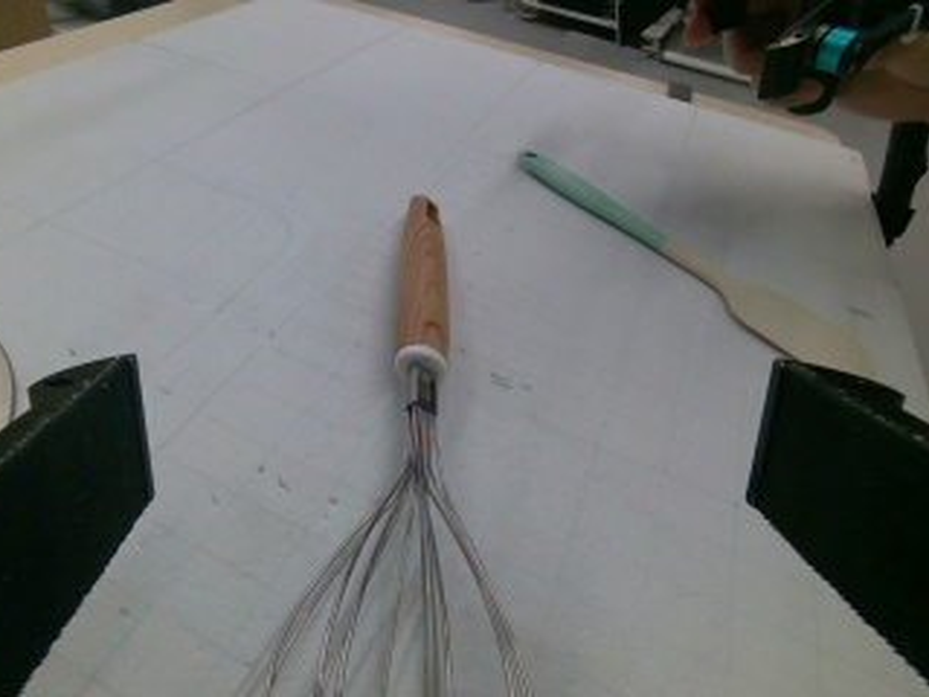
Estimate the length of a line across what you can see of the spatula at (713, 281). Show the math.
Physical span: about 19.6 cm
Edges: (529, 173), (872, 375)
Span in pixels = sqrt((872 - 529)^2 + (375 - 173)^2) = 398 px
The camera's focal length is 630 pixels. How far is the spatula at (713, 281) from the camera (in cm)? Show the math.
Distance from the camera = focal length * physical span / span in pixels = 630 * 19.6 / 398 = 31.0 cm
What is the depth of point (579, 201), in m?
0.345
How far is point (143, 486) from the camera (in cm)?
9.3
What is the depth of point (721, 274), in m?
0.308
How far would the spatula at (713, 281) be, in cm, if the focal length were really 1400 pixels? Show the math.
Distance from the camera = focal length * physical span / span in pixels = 1400 * 19.6 / 398 = 68.9 cm
